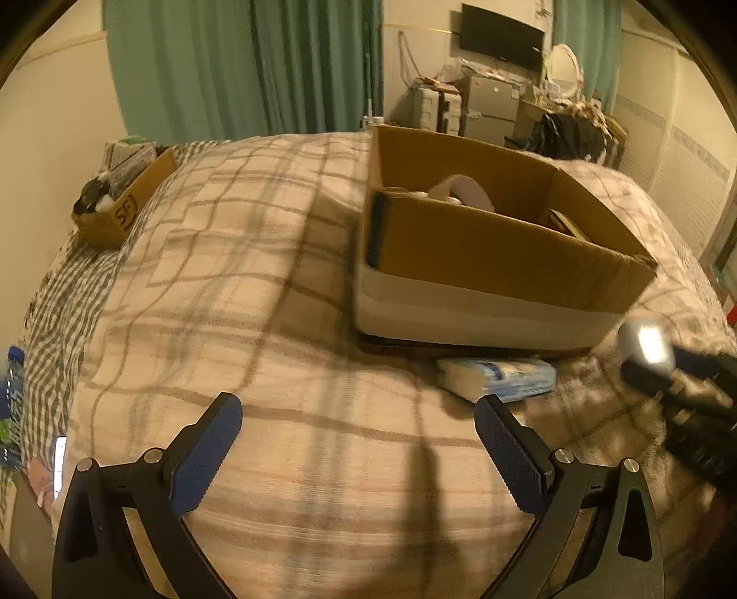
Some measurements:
How far is it from the tissue pack seen at x=498, y=378 over to the surface at x=331, y=121?
A) 232.6 centimetres
B) 131.1 centimetres
A

Depth estimate for the surface at x=305, y=191, please.
A) 15.3 centimetres
B) 26.5 centimetres
B

distance from the surface at x=160, y=246 to the surface at x=190, y=267?
A) 5.8 centimetres
B) 8.1 centimetres
C) 4.1 centimetres
A

